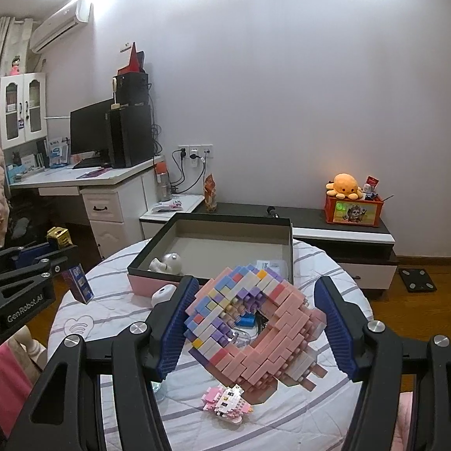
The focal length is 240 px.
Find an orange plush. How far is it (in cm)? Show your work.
Location: (343, 186)
Edges: (344, 173), (344, 198)
Size in pixels = 198 - 173 = 25 px
Physical size ≈ 13.7 cm
Depth = focal length × physical size / size in pixels = 240 × 13.7 / 25 = 131.5 cm
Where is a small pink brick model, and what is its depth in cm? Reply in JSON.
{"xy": [221, 400], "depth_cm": 20.6}
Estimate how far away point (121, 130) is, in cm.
116.7
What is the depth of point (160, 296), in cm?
32.4
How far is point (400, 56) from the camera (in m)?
1.02
